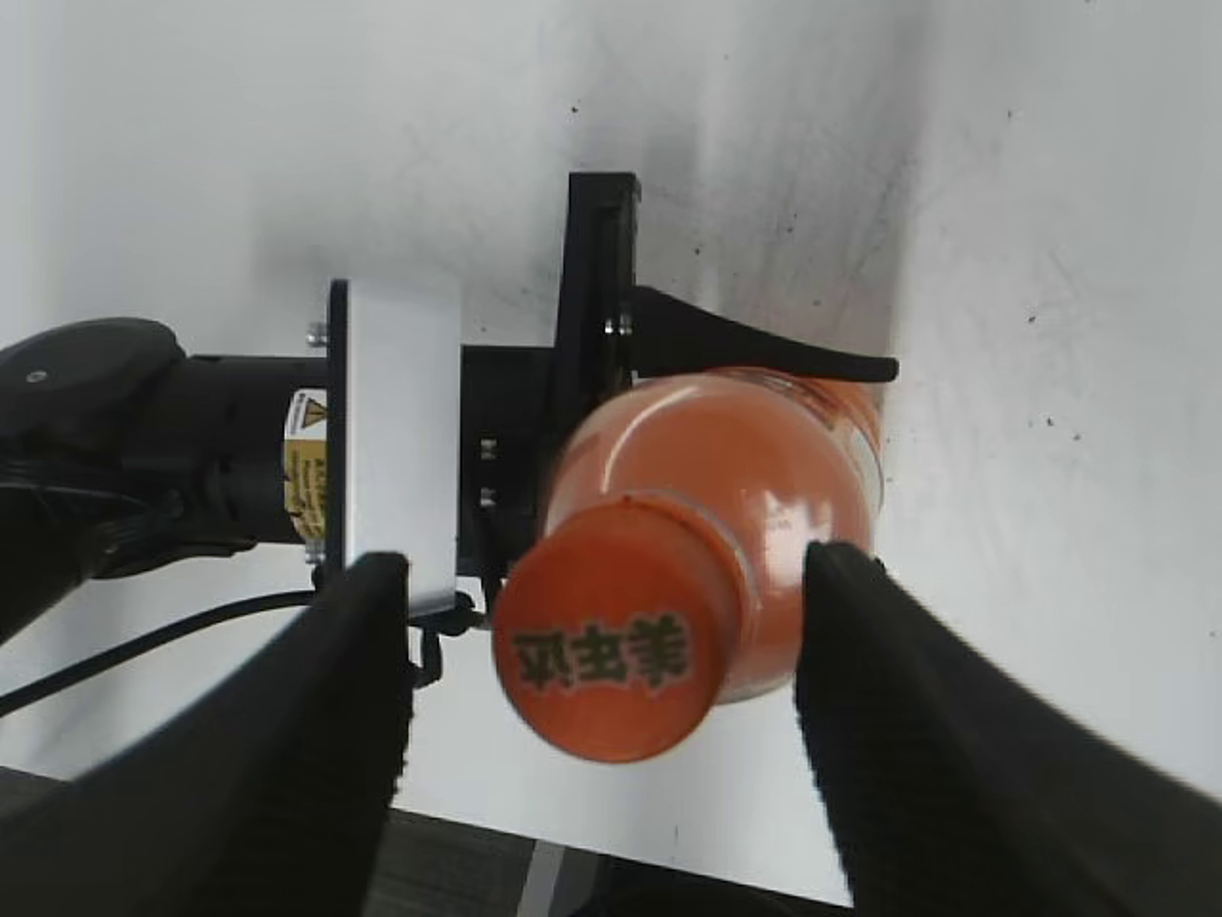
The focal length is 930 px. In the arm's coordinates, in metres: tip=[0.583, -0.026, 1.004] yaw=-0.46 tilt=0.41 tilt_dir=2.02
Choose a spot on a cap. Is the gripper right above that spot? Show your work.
Cap: pixel (615, 656)
Going straight down, the gripper lands at: (606, 620)
Error right in the image ~ 0.004 m
Error up in the image ~ 0.000 m
Image right, in the arm's axes = (cos(yaw), sin(yaw)) = (cos(-0.46), sin(-0.46)) = (0.896, -0.444)
Image up, in the arm's axes = (-sin(yaw), cos(yaw)) = (0.444, 0.896)
Move = error right * image right + error up * image up = 0.004 * (0.896, -0.444) + 0.000 * (0.444, 0.896) = (0.004, -0.002) m
Target = tip + move = (0.583, -0.026) + (0.004, -0.002) = (0.587, -0.028) m
Distance to move = sqrt(0.004**2 + (-0.002)**2) = 0.004 m
Lined up (within 0.02 m)? 0.004 < 0.02, so yes
